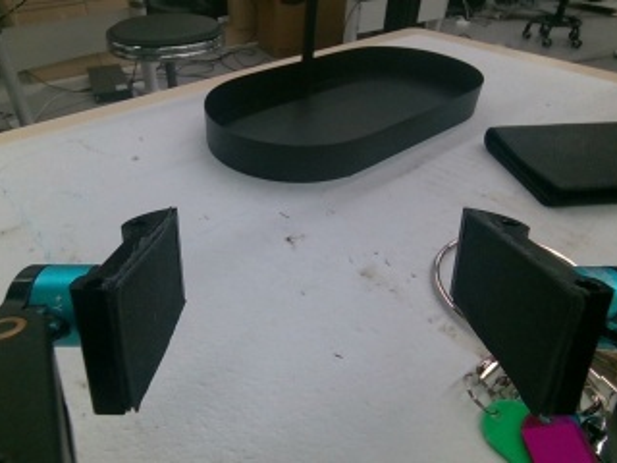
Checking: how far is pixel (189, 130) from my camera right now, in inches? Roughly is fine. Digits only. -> 14
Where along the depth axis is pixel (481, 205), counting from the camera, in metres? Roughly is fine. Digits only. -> 0.29
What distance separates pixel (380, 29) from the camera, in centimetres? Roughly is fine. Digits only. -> 219
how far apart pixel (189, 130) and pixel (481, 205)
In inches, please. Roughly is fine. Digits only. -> 10
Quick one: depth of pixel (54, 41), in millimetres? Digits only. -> 1518
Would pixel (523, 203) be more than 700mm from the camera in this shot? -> no
